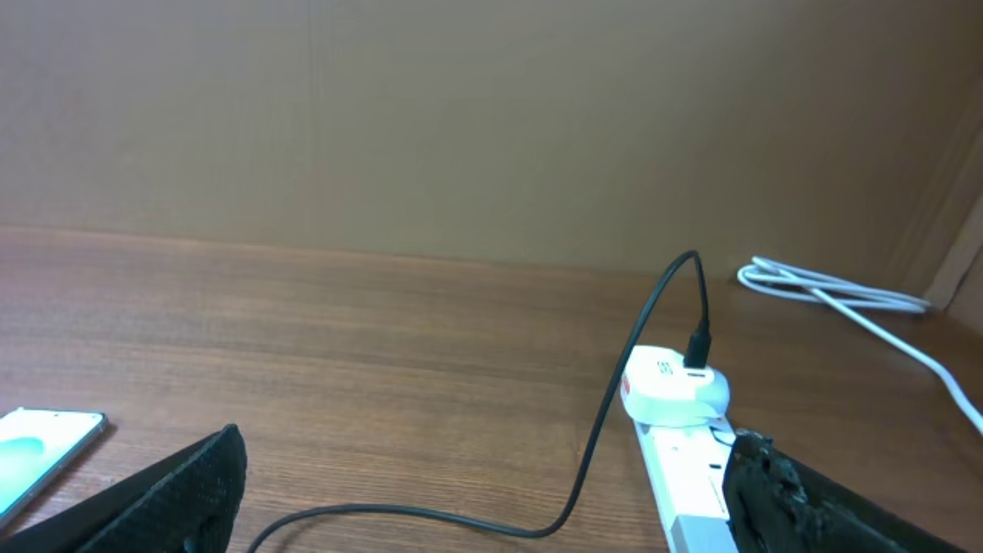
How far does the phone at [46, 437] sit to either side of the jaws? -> left: 28.7 cm
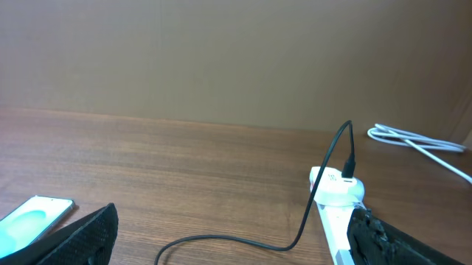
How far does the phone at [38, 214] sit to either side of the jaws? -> left: 26.2 cm
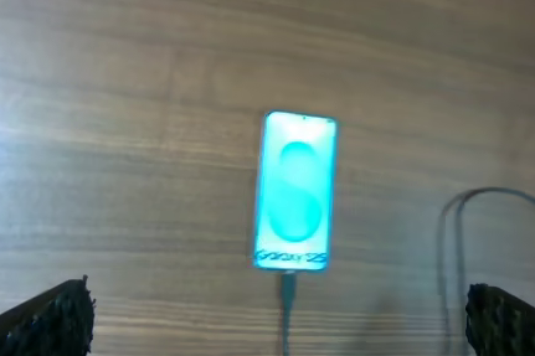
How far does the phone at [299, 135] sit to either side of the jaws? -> right: 1.2 cm
